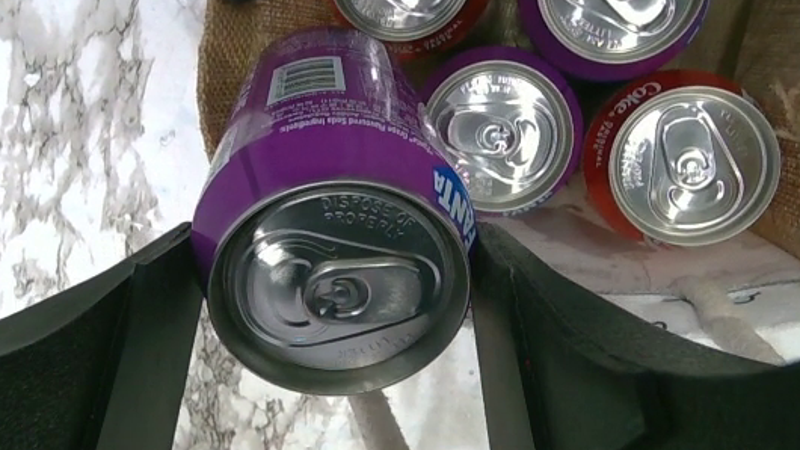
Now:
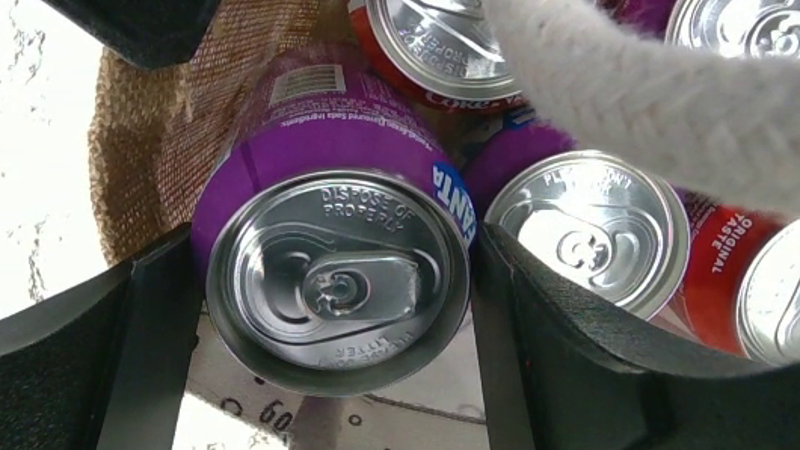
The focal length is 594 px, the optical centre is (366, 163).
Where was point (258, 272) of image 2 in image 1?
moved
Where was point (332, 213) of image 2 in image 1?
moved
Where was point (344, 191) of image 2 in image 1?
moved
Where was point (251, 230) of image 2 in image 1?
moved
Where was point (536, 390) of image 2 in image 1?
on the gripper
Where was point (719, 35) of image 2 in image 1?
out of view
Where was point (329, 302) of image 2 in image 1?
moved
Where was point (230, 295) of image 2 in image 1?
moved
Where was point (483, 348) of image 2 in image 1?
on the gripper
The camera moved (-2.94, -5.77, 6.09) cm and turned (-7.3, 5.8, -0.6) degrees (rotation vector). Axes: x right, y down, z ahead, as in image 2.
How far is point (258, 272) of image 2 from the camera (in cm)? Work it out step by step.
Match in image 1: it moved, so can't triangulate
Depth by eye ≈ 11.8 cm
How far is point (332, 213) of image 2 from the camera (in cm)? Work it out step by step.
Match in image 1: it moved, so can't triangulate
Depth by eye ≈ 11.5 cm
